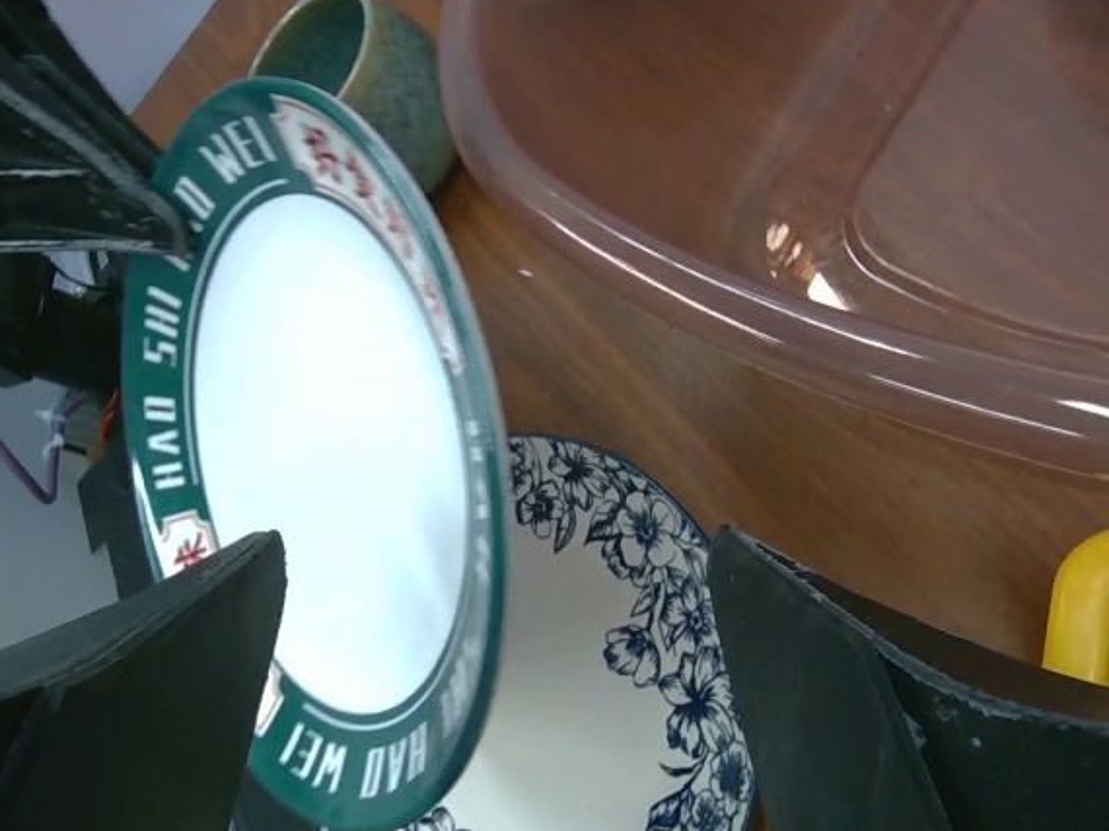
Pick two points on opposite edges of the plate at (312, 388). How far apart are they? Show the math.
Actual span ≈ 18.0 cm
Opposite edges: (255, 78), (380, 830)
Span in the image = sqrt((380 - 255)^2 + (830 - 78)^2) = 762 px
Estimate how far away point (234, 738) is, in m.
0.120
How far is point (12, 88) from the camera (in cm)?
21.5
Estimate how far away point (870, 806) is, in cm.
8.4
